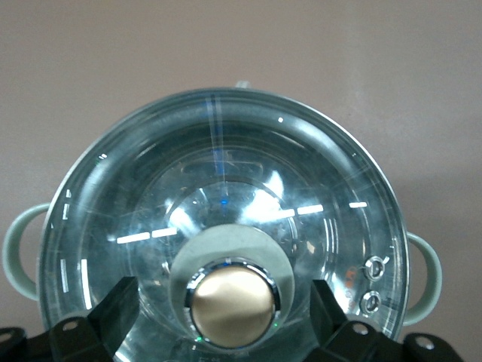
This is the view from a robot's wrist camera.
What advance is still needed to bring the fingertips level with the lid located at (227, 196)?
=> The forward distance from the fingertips along the gripper's axis to the lid is 1.9 cm.
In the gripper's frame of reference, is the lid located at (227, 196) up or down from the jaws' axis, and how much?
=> The up/down move of the end effector in its own frame that lines it up with the lid located at (227, 196) is 5.3 cm up.
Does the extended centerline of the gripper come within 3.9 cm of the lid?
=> nope
